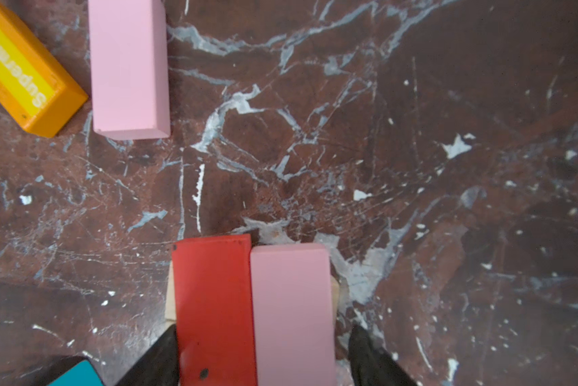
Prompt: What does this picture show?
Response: Red, pink, yellow-orange and teal block-like pieces lie on a dark reddish-brown marbled surface, with a red one and a pink one side by side near the dark gripper fingers.

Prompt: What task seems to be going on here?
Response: Stacking or arranging blocks

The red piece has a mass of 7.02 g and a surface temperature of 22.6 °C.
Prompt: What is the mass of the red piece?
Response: The red piece has a mass of 7.02 g.

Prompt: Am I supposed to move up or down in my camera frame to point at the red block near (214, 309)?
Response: up

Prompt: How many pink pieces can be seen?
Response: Two pink pieces

